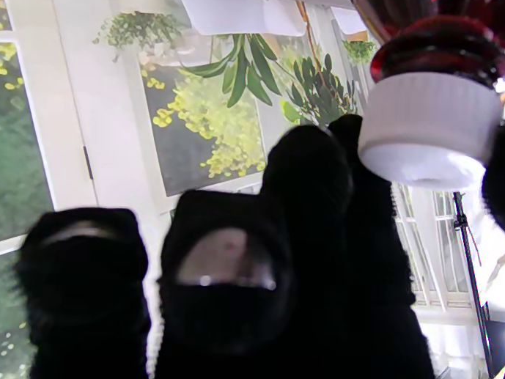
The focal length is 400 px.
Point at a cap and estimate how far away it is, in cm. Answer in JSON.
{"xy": [429, 130], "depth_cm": 8.0}
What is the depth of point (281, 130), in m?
0.71
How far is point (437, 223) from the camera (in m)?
1.25
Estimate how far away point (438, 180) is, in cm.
9.0
